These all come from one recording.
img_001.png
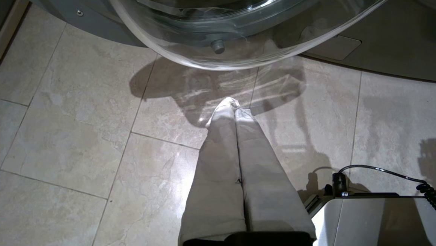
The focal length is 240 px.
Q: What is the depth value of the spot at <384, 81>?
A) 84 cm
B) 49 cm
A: A) 84 cm
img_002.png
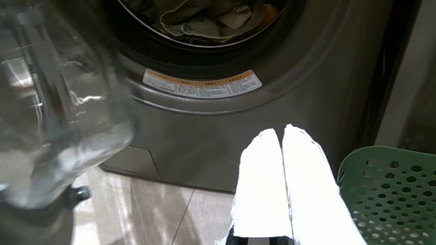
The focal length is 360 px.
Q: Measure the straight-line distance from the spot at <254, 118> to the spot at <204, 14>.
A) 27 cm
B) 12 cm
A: A) 27 cm
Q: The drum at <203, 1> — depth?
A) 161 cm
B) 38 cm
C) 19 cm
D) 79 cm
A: D) 79 cm
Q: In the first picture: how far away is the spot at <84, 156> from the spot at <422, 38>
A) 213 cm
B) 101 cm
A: B) 101 cm
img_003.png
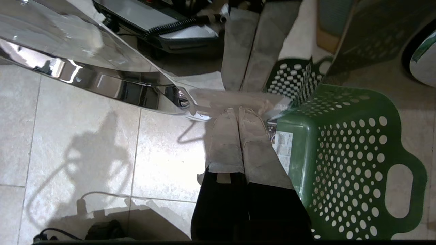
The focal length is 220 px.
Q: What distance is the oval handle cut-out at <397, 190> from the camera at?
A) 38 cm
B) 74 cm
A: B) 74 cm
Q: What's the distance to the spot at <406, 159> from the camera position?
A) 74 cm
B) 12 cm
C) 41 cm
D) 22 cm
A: C) 41 cm
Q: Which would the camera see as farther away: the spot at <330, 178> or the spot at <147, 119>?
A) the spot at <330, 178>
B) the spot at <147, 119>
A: B) the spot at <147, 119>
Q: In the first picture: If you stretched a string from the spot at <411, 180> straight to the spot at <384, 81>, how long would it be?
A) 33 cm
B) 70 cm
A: A) 33 cm
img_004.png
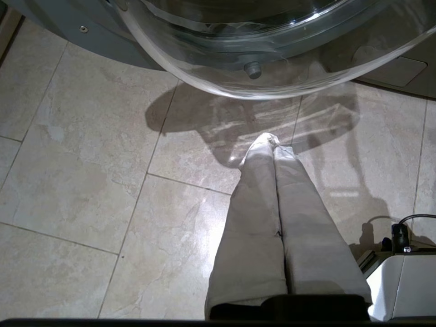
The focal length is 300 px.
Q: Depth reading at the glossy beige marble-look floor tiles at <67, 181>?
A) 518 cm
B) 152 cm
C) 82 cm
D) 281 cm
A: C) 82 cm
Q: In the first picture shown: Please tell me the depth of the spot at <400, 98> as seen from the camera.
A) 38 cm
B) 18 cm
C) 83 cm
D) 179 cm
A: C) 83 cm
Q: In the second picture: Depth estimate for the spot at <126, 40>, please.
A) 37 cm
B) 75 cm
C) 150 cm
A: B) 75 cm
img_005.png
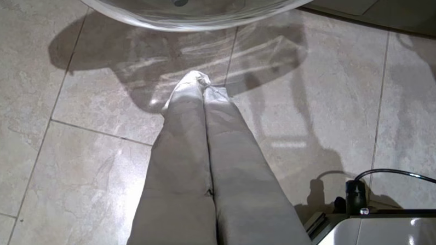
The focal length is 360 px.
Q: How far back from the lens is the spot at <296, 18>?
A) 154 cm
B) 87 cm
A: B) 87 cm
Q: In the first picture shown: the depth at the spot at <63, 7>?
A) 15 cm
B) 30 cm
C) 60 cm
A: B) 30 cm
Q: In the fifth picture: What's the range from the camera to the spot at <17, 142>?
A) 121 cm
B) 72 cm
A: B) 72 cm
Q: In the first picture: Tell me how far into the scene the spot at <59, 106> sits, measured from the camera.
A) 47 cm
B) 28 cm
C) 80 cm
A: C) 80 cm
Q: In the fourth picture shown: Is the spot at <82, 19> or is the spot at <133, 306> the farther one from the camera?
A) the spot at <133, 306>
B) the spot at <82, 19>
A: A) the spot at <133, 306>
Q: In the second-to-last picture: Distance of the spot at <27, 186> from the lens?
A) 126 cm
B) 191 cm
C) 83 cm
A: C) 83 cm
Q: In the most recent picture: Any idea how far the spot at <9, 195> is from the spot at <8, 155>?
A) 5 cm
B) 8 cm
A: B) 8 cm
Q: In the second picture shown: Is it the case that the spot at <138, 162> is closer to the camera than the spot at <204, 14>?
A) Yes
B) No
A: B) No
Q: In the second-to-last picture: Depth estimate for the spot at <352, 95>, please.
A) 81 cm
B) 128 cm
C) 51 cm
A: A) 81 cm
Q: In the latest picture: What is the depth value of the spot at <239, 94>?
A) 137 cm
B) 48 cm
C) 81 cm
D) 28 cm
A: C) 81 cm
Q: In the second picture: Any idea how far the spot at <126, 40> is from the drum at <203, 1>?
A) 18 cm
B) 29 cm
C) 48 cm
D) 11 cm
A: A) 18 cm
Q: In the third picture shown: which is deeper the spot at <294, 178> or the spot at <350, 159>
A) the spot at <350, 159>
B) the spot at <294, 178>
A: B) the spot at <294, 178>
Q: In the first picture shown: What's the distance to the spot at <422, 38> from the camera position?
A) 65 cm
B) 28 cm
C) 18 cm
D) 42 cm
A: A) 65 cm
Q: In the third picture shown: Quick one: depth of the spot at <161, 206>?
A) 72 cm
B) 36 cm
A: A) 72 cm
